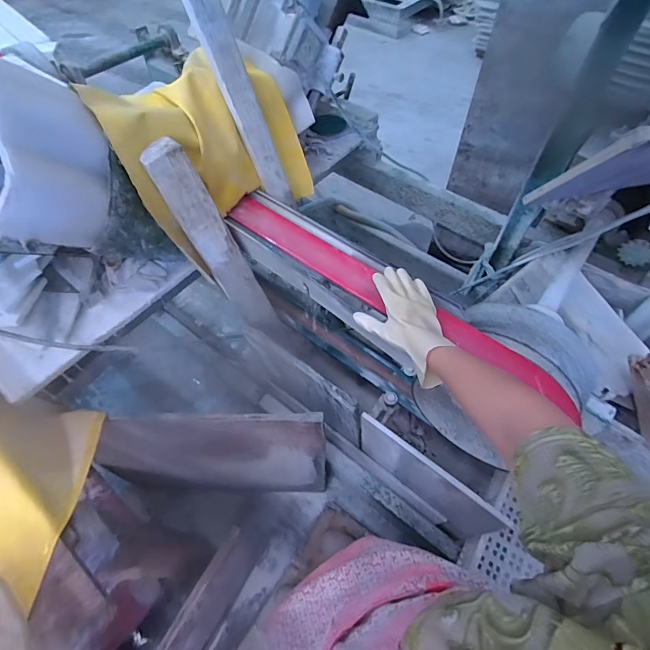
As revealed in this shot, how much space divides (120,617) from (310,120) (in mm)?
1084

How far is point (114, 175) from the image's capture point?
1.971ft

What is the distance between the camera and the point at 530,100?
42.70 inches

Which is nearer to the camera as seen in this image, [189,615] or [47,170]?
[47,170]

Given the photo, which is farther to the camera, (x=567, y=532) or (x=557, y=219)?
(x=557, y=219)

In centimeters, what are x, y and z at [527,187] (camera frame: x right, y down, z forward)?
(45.1, -30.8, 86.5)

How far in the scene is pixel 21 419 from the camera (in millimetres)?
699

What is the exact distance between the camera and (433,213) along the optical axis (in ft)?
4.25

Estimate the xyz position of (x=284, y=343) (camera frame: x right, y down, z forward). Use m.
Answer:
(-0.099, 0.043, 0.970)

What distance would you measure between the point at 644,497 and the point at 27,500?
628 mm

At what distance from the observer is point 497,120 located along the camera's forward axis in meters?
1.18

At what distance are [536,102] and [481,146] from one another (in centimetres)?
19.6

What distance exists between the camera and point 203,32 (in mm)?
611

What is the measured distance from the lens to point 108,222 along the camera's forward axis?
1.974ft

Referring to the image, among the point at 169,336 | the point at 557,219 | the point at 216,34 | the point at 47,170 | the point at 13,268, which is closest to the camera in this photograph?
the point at 47,170

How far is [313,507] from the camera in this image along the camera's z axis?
1.20 m

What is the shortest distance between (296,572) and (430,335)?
910mm

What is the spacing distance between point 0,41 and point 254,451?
2.12 meters

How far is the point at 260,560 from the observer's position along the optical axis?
44.91 inches

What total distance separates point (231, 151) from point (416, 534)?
1.00 meters

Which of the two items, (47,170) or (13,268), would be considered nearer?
(47,170)

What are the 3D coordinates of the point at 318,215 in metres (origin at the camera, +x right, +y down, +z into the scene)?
(-0.028, -0.474, 1.679)

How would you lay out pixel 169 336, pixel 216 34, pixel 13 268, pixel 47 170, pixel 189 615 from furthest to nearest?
pixel 169 336, pixel 189 615, pixel 13 268, pixel 216 34, pixel 47 170
